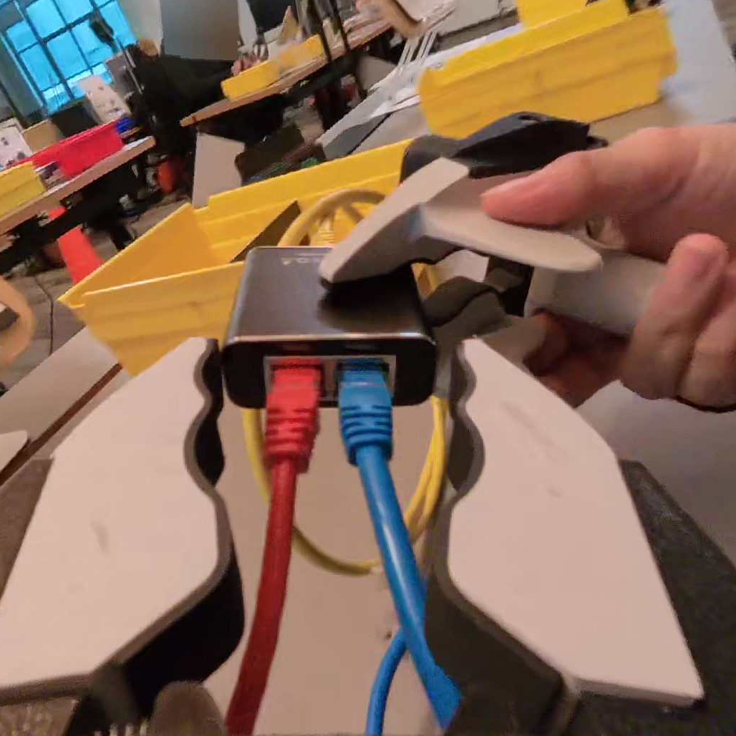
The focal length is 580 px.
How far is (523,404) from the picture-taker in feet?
0.34

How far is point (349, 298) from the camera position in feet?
0.50

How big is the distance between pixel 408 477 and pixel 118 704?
10.72 inches

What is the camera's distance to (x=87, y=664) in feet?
0.19

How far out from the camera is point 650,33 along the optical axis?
0.68 metres

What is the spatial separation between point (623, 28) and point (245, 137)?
3.14 metres

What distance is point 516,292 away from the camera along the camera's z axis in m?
0.23

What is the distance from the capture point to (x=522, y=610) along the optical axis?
6.8 centimetres

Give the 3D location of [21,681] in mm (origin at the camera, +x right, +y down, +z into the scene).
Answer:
(-37, 33, 57)

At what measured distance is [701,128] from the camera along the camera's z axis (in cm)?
18.7

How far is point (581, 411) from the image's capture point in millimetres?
326

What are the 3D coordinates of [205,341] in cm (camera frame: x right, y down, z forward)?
(-3.4, -0.5, 11.9)

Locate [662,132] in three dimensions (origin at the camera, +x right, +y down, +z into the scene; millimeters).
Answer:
(88, -70, 181)

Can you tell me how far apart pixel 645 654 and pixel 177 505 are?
2.39 inches

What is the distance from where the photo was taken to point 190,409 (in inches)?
3.89
